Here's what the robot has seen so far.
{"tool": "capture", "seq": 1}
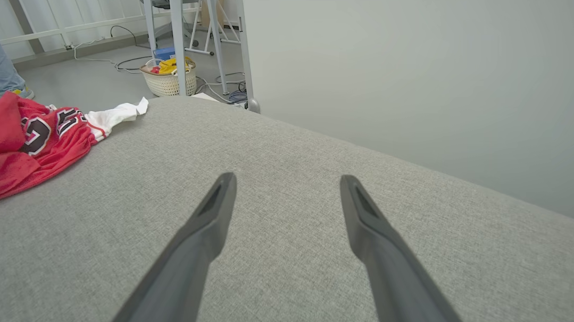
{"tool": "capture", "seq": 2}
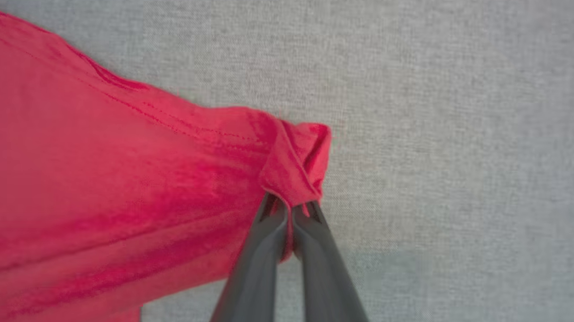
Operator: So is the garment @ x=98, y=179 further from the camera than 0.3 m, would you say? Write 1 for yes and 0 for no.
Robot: 0
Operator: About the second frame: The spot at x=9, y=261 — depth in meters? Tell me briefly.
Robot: 0.128 m from the camera.
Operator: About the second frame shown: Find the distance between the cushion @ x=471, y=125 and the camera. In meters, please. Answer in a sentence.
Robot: The camera is 0.145 m from the cushion @ x=471, y=125.
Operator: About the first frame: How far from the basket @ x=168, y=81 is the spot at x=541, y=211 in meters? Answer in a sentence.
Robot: That's roughly 1.461 m.
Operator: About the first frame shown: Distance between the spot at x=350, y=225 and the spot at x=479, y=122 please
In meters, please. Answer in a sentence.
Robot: I get 0.439 m.
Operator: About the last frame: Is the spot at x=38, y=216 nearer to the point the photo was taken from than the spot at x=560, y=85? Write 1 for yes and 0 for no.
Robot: 1
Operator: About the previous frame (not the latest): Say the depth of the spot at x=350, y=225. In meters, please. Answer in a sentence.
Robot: The camera is 0.089 m from the spot at x=350, y=225.
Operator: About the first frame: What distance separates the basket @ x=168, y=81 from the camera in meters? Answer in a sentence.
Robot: It's 1.333 m away.
